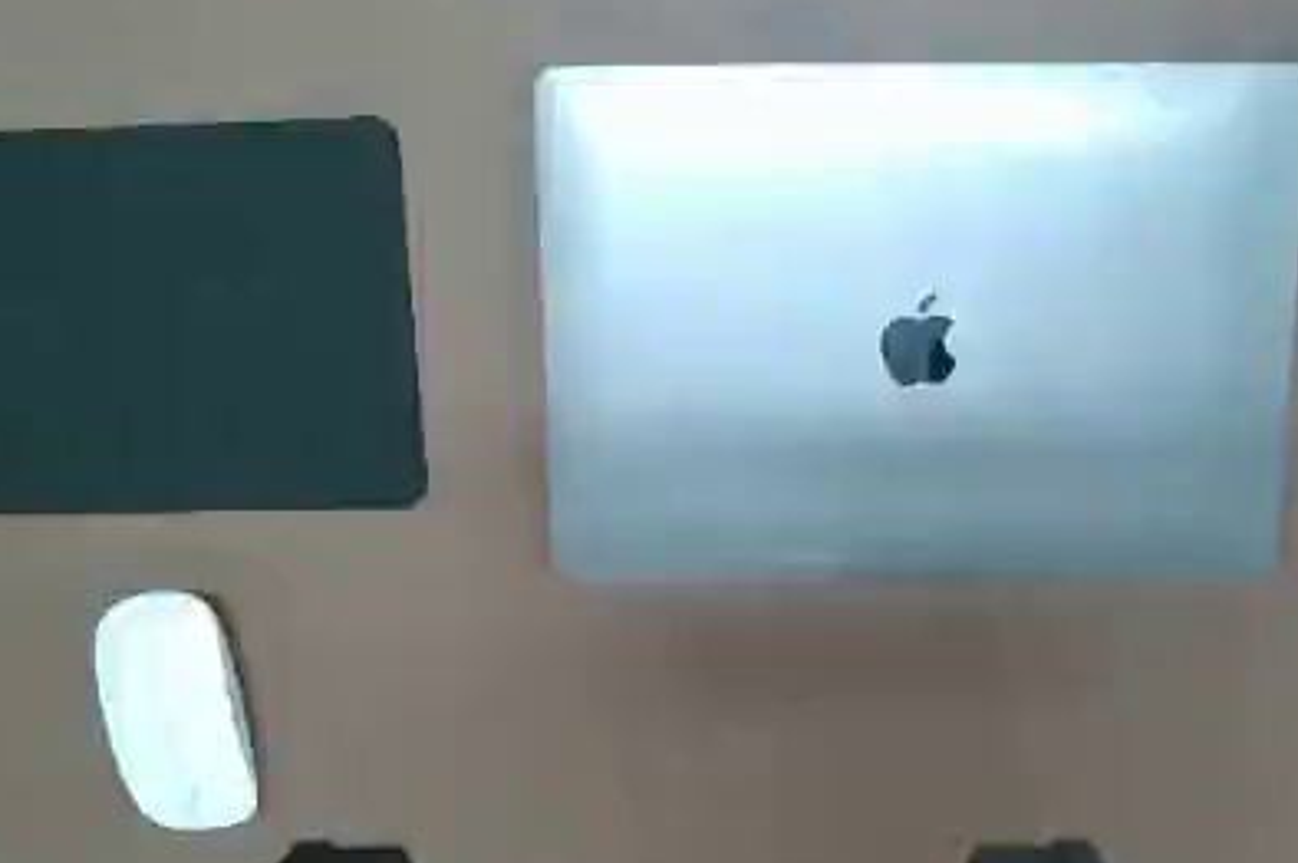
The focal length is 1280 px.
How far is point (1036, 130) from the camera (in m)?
0.503
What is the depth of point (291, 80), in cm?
51.4
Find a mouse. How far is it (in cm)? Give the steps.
Location: (166, 663)
Endpoints: (149, 590), (197, 829)
Size in the image = √((197 - 149)² + (829 - 590)²) = 244 px
Actual size ≈ 11.1 cm
Distance from the camera = focal length · actual size / size in the image = 1280 · 11.1 / 244 = 58.2 cm
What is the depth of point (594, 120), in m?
0.506
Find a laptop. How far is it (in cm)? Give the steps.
Location: (891, 324)
Endpoints: (545, 324), (1293, 321)
Size in the image = √((1293 - 545)² + (324 - 321)²) = 748 px
Actual size ≈ 30.4 cm
Distance from the camera = focal length · actual size / size in the image = 1280 · 30.4 / 748 = 52.0 cm
